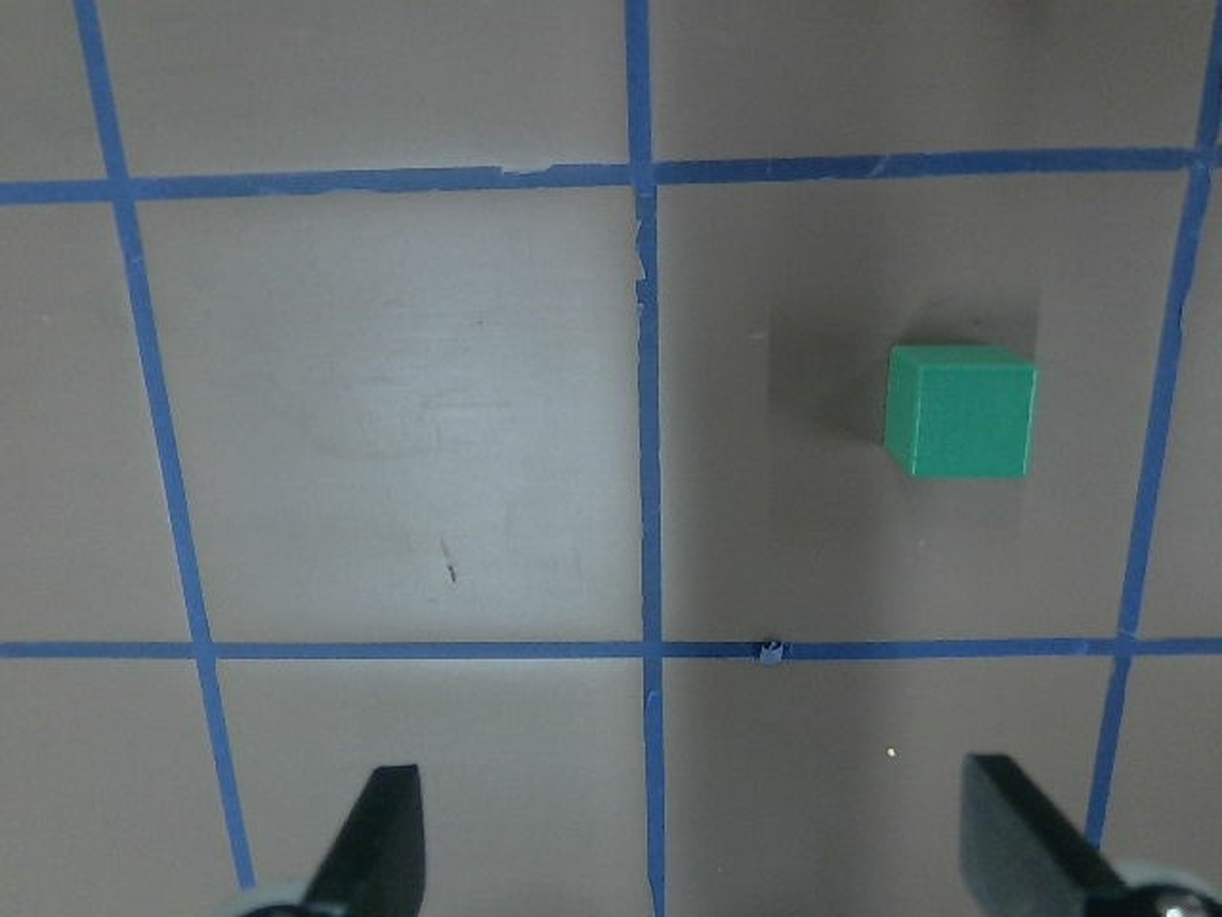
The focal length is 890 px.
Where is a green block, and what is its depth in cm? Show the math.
Position in the image: (961, 400)
Endpoints: (886, 411), (1033, 411)
Apparent size = 1033 - 886 = 147 px
Real size ≈ 6.2 cm
Depth = focal length × real size / apparent size = 890 × 6.2 / 147 = 37.5 cm
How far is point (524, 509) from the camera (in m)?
0.444
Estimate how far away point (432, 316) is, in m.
0.417
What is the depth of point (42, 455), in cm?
44.6
